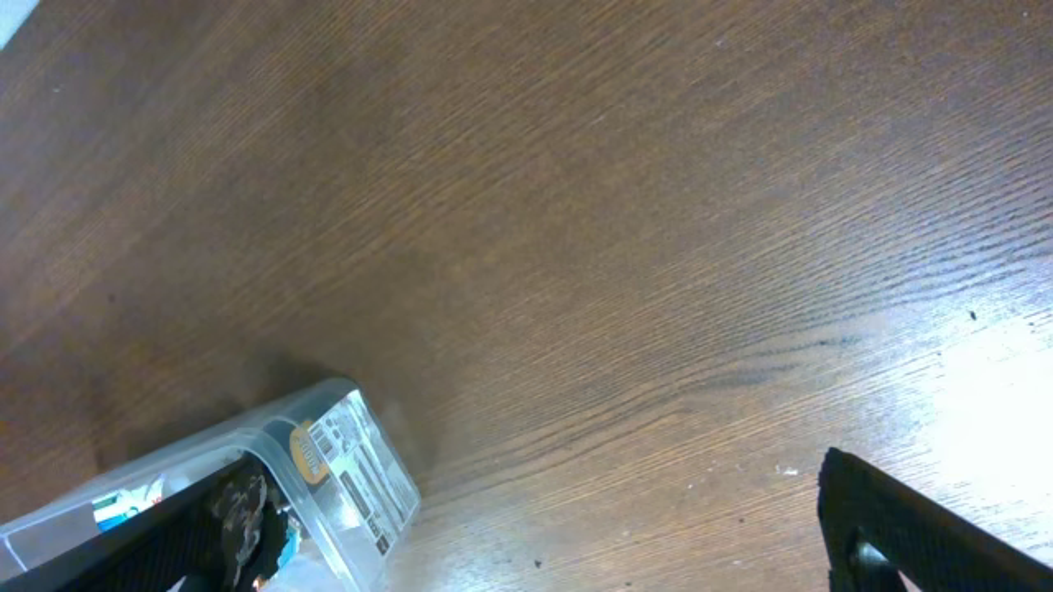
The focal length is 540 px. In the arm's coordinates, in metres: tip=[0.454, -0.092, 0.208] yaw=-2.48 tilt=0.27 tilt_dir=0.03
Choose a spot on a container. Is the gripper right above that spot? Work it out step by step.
Container: at (313, 433)
Going straight down, the gripper lands at: (610, 257)
Error right in the image ≈ -0.152 m
Error up in the image ≈ -0.092 m
Image right, in the arm's axes = (cos(yaw), sin(yaw)) = (cos(-2.48), sin(-2.48)) = (-0.789, -0.614)
Image up, in the arm's axes = (-sin(yaw), cos(yaw)) = (0.614, -0.789)
Move = error right × image right + error up × image up = -0.152 × (-0.789, -0.614) + (-0.092) × (0.614, -0.789) = (0.063, 0.166) m
Goal = tip + move = (0.454, -0.092) + (0.063, 0.166) = (0.517, 0.074) m
Distance to move = √(0.063² + 0.166²) = 0.178 m
Lined up (within 0.02 m)? 0.178 ≥ 0.02, so no
